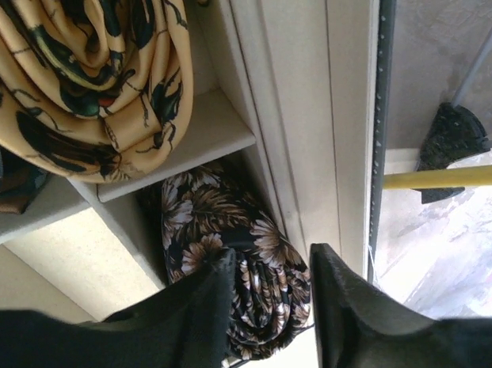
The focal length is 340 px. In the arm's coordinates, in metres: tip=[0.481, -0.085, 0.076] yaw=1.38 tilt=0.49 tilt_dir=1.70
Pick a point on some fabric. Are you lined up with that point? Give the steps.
Fabric: at (75, 77)
Going straight down, the gripper lands at: (278, 250)
Gap right in the image ≈ -0.049 m
Gap up in the image ≈ 0.082 m
Image right, in the arm's axes = (cos(yaw), sin(yaw)) = (cos(1.38), sin(1.38)) = (0.190, 0.982)
Image up, in the arm's axes = (-sin(yaw), cos(yaw)) = (-0.982, 0.190)
Move = gap right · image right + gap up · image up = -0.049 · (0.190, 0.982) + 0.082 · (-0.982, 0.190) = (-0.090, -0.033) m
New position = tip + move = (0.481, -0.085) + (-0.090, -0.033) = (0.391, -0.118) m
Distance to move = √((-0.090)² + (-0.033)²) = 0.096 m
Lined up (within 0.02 m)? 0.096 ≥ 0.02, so no
